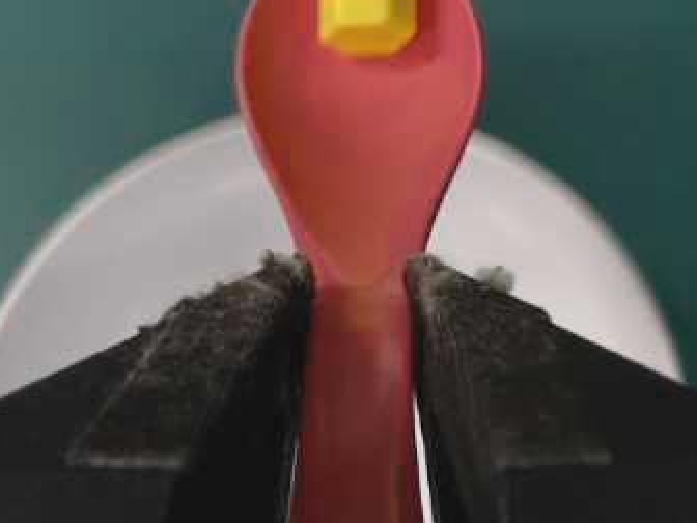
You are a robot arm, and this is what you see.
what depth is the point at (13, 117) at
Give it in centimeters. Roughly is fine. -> 39 cm.
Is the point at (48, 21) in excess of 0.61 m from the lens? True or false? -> False.
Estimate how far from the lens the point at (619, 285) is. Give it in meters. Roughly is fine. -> 0.29 m.
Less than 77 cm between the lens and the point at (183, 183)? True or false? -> True.
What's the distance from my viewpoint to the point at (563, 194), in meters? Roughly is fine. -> 0.30 m.
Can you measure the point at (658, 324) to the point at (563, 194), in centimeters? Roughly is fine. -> 4 cm.
